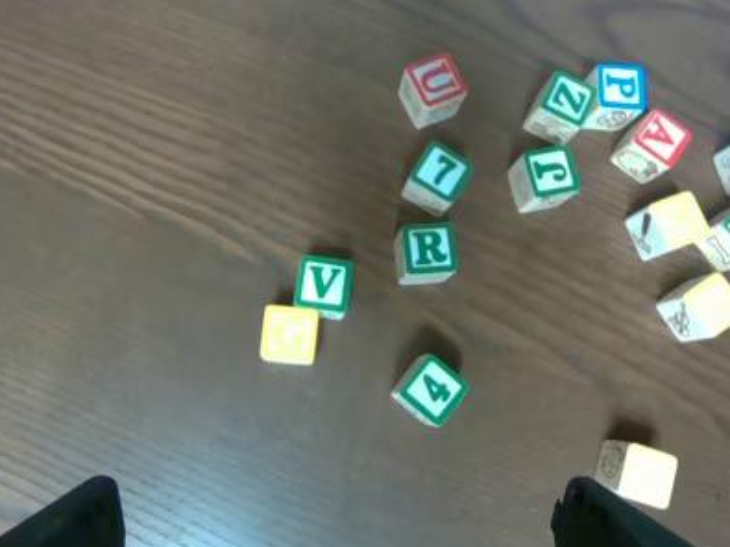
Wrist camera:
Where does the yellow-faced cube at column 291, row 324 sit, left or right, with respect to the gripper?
Left
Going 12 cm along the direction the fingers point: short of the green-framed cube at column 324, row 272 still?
Yes
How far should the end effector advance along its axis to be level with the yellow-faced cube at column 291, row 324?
About 22.7 cm
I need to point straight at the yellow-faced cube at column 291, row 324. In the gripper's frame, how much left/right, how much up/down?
Left by 2.4 cm and down by 8.9 cm
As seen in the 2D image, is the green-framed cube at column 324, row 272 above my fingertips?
Yes
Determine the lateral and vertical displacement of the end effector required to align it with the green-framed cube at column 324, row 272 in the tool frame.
Left by 0.6 cm and down by 6.5 cm
